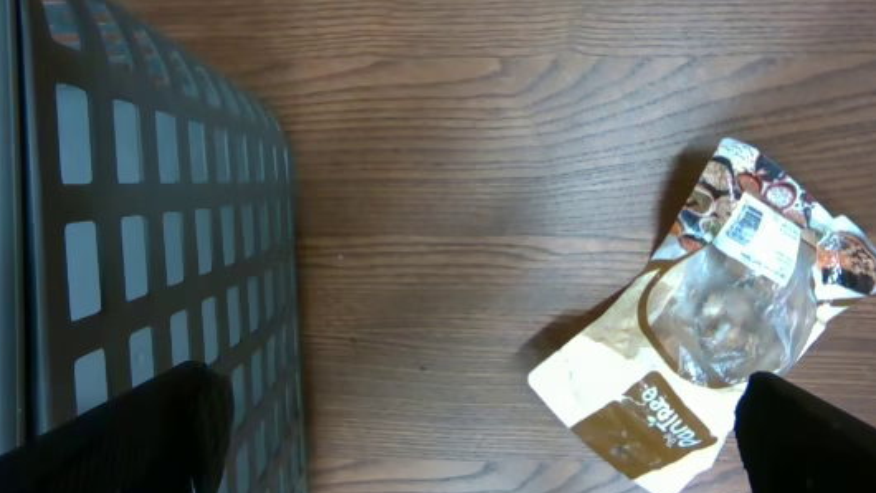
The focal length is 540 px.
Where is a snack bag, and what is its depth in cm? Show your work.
Location: (764, 263)
Edge pixels: (605, 457), (816, 203)
Apparent span = √((816 − 605)² + (457 − 203)²) = 330 px
True span ≈ 20.9 cm
Distance from the camera = focal length × true span / apparent span = 540 × 20.9 / 330 = 34.2 cm
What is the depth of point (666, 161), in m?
0.368
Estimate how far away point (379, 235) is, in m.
0.379
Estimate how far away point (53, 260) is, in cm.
12.5
